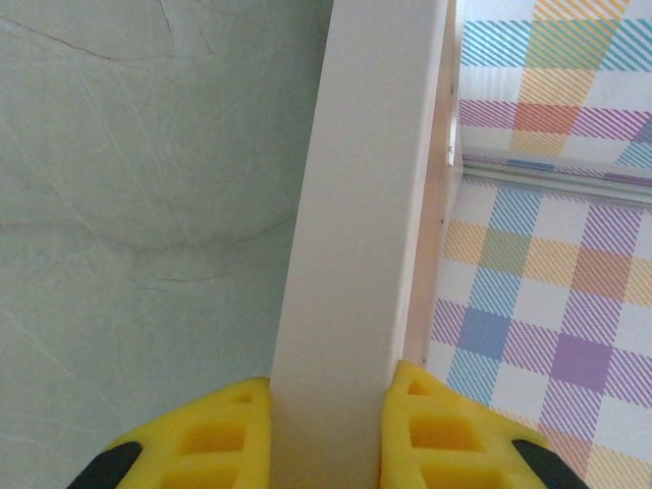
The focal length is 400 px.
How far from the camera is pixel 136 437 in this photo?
2.52 inches

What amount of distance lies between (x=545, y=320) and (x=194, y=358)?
31.37 inches

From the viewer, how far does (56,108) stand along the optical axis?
0.10m

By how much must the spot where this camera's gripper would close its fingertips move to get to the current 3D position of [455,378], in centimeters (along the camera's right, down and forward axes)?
(27.7, 23.7, 72.3)

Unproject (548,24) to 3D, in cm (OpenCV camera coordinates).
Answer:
(26.4, -25.5, 45.6)

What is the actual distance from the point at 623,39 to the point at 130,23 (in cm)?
54.9

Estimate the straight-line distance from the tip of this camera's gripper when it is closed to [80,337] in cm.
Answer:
7.6

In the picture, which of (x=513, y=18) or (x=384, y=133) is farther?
(x=513, y=18)

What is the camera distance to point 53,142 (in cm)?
9.7

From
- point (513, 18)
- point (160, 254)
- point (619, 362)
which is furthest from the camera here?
point (619, 362)

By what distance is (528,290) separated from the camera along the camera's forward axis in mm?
805

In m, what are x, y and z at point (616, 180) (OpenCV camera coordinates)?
(0.568, -0.125, 0.757)

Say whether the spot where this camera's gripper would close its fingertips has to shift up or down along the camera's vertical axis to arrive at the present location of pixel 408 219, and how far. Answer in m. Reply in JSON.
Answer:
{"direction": "up", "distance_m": 0.040}

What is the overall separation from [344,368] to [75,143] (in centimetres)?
8.8

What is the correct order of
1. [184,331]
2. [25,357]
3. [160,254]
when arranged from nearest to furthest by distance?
[25,357], [160,254], [184,331]

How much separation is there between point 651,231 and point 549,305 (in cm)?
23.0

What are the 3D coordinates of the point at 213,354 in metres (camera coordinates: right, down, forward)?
(-0.048, 0.049, 0.180)

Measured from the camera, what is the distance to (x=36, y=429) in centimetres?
11.1

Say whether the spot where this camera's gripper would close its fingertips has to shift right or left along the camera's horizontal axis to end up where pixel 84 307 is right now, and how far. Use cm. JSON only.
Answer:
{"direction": "left", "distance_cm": 7.0}

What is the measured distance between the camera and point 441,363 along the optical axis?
832mm

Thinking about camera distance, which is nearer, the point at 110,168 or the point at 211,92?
the point at 110,168

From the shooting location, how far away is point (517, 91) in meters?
0.59

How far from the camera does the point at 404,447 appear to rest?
61mm

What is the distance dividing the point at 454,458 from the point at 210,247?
12.5cm

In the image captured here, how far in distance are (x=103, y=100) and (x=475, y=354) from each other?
2.760 feet

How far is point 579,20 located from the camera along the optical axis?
440 millimetres

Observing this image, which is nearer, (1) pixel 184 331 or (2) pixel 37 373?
(2) pixel 37 373
